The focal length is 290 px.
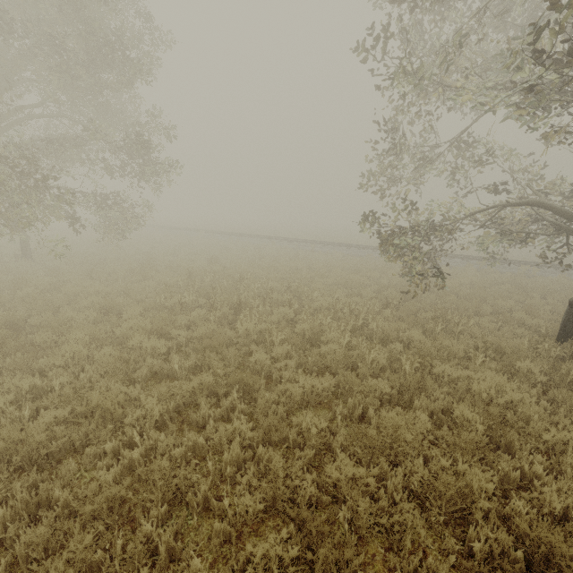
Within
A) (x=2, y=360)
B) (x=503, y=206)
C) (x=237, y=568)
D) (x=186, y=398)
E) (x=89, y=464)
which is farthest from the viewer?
(x=503, y=206)

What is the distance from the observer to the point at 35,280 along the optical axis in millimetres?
10359

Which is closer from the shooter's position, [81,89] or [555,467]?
[555,467]

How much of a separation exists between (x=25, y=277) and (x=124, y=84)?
833cm

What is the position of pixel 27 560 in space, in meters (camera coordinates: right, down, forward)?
(-2.62, 2.77, 2.90)

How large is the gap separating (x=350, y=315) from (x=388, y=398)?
3.06 m

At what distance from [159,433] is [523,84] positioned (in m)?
7.74

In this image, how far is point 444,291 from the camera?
11.9 metres

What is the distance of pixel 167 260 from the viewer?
17047 millimetres

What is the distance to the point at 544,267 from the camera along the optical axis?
1933 cm

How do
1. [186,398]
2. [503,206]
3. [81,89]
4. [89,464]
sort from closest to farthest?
1. [89,464]
2. [186,398]
3. [503,206]
4. [81,89]

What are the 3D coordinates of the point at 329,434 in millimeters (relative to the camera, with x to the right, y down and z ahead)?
(728, 2485, 4805)

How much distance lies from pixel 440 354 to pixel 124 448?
6651 millimetres

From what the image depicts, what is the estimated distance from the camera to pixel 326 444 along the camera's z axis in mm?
4535

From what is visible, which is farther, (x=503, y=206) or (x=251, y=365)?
(x=503, y=206)

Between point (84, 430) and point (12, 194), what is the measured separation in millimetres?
9017

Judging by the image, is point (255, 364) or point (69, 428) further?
point (255, 364)

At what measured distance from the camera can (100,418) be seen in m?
4.51

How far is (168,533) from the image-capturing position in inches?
118

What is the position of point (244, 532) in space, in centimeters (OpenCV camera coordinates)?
(-47, 280, 327)

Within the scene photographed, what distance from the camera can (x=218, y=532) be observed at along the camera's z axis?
10.5ft

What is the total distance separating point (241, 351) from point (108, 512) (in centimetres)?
371

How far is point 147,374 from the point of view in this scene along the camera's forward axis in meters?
5.98
